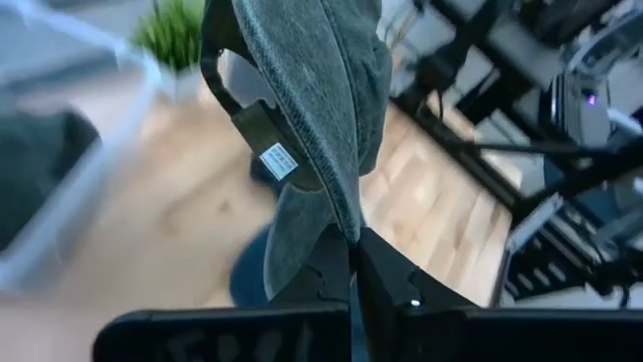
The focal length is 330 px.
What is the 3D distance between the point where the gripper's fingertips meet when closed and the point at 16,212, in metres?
0.273

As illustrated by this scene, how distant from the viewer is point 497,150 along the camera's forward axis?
69.9 centimetres

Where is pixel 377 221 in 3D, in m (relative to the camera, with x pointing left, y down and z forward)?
(-0.092, 0.065, 0.567)

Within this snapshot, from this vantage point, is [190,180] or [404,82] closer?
[190,180]

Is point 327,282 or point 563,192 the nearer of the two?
point 327,282

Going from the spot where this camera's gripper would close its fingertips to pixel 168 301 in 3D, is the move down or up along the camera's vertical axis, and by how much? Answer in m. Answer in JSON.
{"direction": "down", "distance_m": 0.116}

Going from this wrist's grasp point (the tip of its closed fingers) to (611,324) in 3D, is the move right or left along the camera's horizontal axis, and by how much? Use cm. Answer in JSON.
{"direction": "right", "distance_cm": 2.2}

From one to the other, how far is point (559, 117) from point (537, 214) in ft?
1.349

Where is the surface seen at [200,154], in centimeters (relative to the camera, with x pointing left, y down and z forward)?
(18.4, -4.4, 48.3)

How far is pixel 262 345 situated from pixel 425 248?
588 mm

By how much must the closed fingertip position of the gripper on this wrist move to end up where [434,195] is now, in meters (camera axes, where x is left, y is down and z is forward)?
(-0.216, 0.004, 0.559)

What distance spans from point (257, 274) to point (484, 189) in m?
0.591

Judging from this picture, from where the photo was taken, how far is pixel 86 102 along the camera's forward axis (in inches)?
17.60

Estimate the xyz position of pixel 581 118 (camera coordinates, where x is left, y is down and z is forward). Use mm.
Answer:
(-788, -203, 986)

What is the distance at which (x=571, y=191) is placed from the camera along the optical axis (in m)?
0.657

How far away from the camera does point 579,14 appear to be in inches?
35.42

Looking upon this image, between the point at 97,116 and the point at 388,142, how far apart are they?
20.01 inches

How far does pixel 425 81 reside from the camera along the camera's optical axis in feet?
2.307

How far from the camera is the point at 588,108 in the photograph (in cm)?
105.4

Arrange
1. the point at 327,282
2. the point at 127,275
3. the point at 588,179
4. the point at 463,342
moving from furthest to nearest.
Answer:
the point at 588,179, the point at 127,275, the point at 327,282, the point at 463,342

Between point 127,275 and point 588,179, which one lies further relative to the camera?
point 588,179

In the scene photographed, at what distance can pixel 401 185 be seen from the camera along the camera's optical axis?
25.12 inches

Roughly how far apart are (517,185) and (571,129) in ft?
0.934

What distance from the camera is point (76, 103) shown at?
44.0 centimetres

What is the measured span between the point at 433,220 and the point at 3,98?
67.6 centimetres

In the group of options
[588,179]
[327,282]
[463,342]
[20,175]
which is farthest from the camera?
[588,179]

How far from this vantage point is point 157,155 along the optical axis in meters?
0.453
